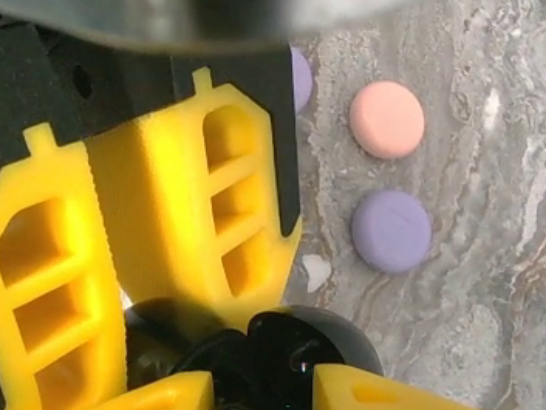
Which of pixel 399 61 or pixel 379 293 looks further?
pixel 399 61

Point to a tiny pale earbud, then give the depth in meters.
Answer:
(313, 268), 0.357 meters

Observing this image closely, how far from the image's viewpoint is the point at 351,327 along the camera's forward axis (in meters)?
0.104

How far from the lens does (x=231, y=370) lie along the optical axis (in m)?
0.095

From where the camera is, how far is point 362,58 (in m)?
0.395

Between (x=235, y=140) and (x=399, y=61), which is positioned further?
(x=399, y=61)

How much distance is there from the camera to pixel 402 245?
0.359 metres

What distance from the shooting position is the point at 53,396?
90 mm

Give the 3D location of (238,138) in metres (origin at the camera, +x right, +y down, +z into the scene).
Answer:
(-0.006, -0.011, 0.102)

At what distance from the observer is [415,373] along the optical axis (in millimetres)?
370

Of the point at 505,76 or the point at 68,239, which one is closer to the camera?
the point at 68,239

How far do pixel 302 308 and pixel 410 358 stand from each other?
287 millimetres

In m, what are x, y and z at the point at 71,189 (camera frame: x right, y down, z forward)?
(-0.026, -0.002, 0.078)

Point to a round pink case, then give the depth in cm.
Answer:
(387, 119), 37.0 cm

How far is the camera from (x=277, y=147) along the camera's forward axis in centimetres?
10.7

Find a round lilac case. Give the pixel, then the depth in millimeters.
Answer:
(392, 229), 358 millimeters

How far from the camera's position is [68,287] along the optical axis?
8.7 cm

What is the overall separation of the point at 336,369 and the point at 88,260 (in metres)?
0.039

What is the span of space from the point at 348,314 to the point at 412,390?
282mm

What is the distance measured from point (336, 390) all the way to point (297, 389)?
1.2 cm
